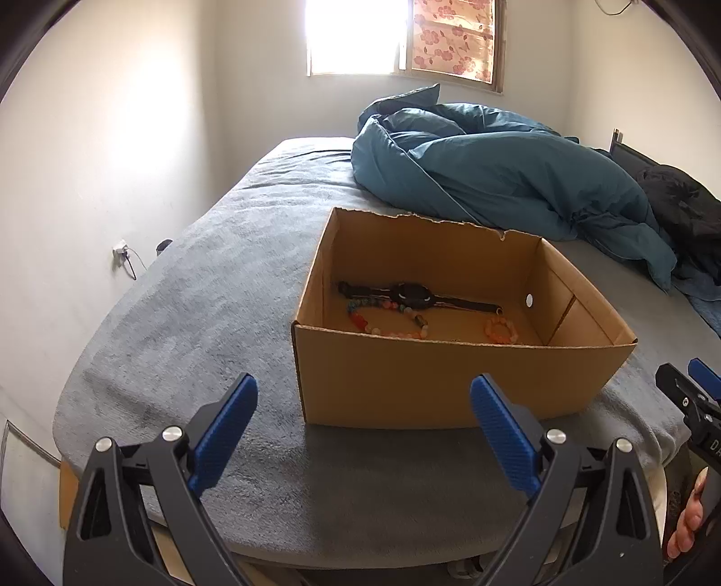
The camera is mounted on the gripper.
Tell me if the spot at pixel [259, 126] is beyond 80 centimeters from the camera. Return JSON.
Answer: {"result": true}
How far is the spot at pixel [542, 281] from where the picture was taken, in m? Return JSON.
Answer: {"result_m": 0.325}
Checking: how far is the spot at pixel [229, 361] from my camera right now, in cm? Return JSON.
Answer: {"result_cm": 26.2}
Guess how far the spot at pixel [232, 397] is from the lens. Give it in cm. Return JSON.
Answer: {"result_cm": 8.9}
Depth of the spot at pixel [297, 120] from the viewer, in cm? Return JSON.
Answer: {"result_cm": 162.5}
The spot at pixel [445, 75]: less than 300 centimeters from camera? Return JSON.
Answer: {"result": true}
